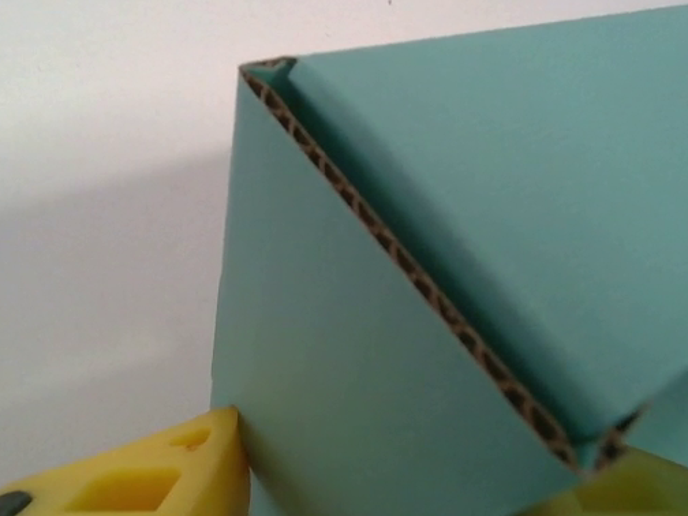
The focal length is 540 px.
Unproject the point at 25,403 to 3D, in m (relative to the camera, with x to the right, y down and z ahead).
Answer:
(-0.070, 0.032, 0.121)

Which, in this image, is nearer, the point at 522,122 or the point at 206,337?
the point at 522,122

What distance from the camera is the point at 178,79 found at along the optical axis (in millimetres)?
190

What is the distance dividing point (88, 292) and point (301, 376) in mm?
89

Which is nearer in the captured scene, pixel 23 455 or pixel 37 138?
pixel 23 455

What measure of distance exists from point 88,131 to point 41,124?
0.52 inches

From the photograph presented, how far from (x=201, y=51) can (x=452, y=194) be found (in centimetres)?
17.9

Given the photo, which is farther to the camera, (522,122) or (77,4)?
(77,4)

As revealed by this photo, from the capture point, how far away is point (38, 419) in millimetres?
119

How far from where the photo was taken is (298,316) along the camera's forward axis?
0.067 m

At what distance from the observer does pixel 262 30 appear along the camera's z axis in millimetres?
219

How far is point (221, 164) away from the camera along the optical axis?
17.3cm

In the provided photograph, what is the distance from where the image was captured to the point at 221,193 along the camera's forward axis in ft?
0.545

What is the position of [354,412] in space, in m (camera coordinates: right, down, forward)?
(0.001, 0.019, 0.065)

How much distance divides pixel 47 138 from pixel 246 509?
0.127 metres

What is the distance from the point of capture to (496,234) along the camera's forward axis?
0.050m

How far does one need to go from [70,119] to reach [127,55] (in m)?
0.038

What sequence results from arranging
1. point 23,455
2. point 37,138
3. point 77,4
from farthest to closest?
point 77,4 > point 37,138 > point 23,455

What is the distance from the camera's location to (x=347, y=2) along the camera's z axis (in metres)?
0.247

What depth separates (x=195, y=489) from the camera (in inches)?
2.75

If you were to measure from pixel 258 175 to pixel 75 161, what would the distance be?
12.1 cm

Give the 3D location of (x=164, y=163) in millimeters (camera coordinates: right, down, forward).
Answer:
(-56, -30, 167)

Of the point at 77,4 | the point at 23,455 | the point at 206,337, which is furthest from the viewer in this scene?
the point at 77,4
